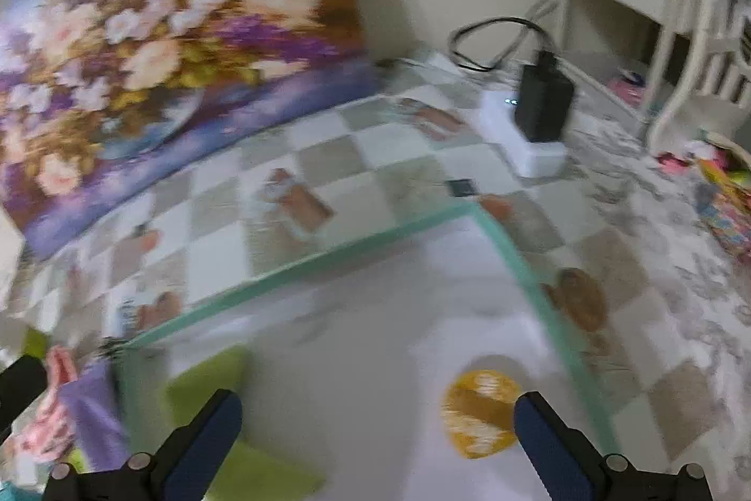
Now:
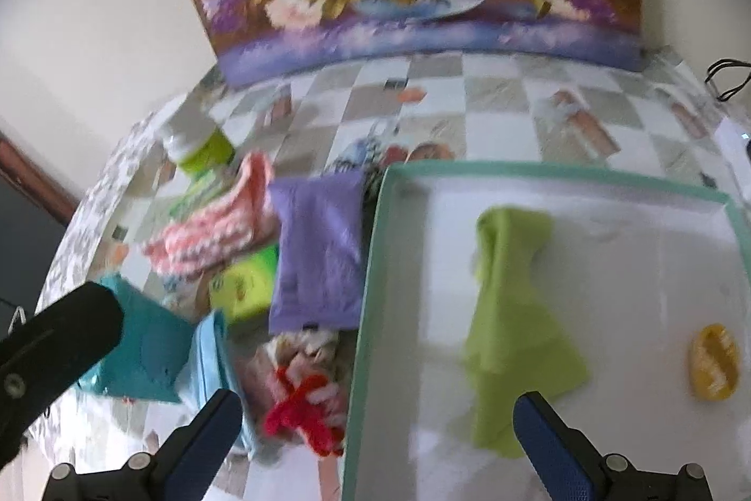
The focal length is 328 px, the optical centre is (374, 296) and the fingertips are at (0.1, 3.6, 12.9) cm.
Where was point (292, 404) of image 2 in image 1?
out of view
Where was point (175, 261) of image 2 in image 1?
[42, 453]
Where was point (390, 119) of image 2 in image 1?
[138, 275]
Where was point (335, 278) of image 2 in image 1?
[119, 453]
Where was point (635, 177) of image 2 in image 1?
[332, 253]
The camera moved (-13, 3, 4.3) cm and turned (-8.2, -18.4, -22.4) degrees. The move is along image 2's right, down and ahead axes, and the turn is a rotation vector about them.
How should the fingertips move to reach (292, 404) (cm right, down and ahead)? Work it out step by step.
In image 1: out of view, so can't triangulate
Estimated depth ≈ 15.7 cm
Right of the camera ≈ -4.2 cm
Down from the camera ≈ 5.5 cm
From the fingertips = (right, down, depth) - fingertips = (-4.2, 5.5, 15.7) - (0.1, 3.6, 12.9) = (-4.3, 1.9, 2.8) cm
Would closing now pinch that exact spot? no
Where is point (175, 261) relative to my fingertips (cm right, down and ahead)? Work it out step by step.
In image 1: (42, 453)
Lens distortion: too large to triangulate
Estimated depth ≈ 24.0 cm
Right of the camera ≈ -16.9 cm
Down from the camera ≈ -2.9 cm
From the fingertips = (right, down, depth) - fingertips = (-16.9, -2.9, 24.0) - (0.1, 3.6, 12.9) = (-17.0, -6.5, 11.1) cm
Would closing now pinch that exact spot? no
